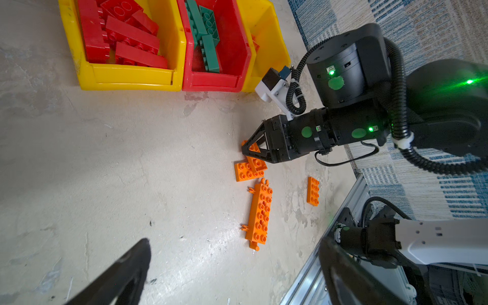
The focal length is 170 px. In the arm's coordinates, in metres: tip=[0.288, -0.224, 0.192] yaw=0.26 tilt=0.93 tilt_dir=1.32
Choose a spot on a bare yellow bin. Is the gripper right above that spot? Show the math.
Bare yellow bin: pixel (99, 76)
Going straight down, the gripper lands at: (160, 222)
Offset right in the picture ≈ -0.094 m
Offset up in the picture ≈ 0.154 m
Picture right, in the arm's axes = (cos(yaw), sin(yaw)) = (cos(0.26), sin(0.26)) = (0.966, 0.257)
Picture up, in the arm's axes = (-sin(yaw), cos(yaw)) = (-0.257, 0.966)
Move = offset right × picture right + offset up × picture up = -0.094 × (0.966, 0.257) + 0.154 × (-0.257, 0.966) = (-0.130, 0.125) m
Goal = tip + move = (0.288, -0.224) + (-0.130, 0.125) = (0.158, -0.099) m
Length of the move = √((-0.130)² + 0.125²) = 0.180 m
Lined up (within 0.02 m)? 0.180 ≥ 0.02, so no
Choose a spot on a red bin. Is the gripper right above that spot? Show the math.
Red bin: pixel (232, 49)
Going straight down, the gripper lands at: (160, 222)
Offset right in the picture ≈ 0.083 m
Offset up in the picture ≈ 0.282 m
Picture right, in the arm's axes = (cos(yaw), sin(yaw)) = (cos(0.26), sin(0.26)) = (0.966, 0.257)
Picture up, in the arm's axes = (-sin(yaw), cos(yaw)) = (-0.257, 0.966)
Move = offset right × picture right + offset up × picture up = 0.083 × (0.966, 0.257) + 0.282 × (-0.257, 0.966) = (0.008, 0.294) m
Goal = tip + move = (0.288, -0.224) + (0.008, 0.294) = (0.296, 0.070) m
Length of the move = √(0.008² + 0.294²) = 0.294 m
Lined up (within 0.02 m)? 0.294 ≥ 0.02, so no
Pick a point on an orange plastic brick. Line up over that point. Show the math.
Orange plastic brick: pixel (312, 192)
Going straight down, the gripper lands at: (160, 222)
Offset right in the picture ≈ 0.355 m
Offset up in the picture ≈ 0.049 m
Picture right, in the arm's axes = (cos(yaw), sin(yaw)) = (cos(0.26), sin(0.26)) = (0.966, 0.257)
Picture up, in the arm's axes = (-sin(yaw), cos(yaw)) = (-0.257, 0.966)
Move = offset right × picture right + offset up × picture up = 0.355 × (0.966, 0.257) + 0.049 × (-0.257, 0.966) = (0.330, 0.139) m
Goal = tip + move = (0.288, -0.224) + (0.330, 0.139) = (0.618, -0.085) m
Length of the move = √(0.330² + 0.139²) = 0.358 m
Already lined up (within 0.02 m)? 0.358 ≥ 0.02, so no
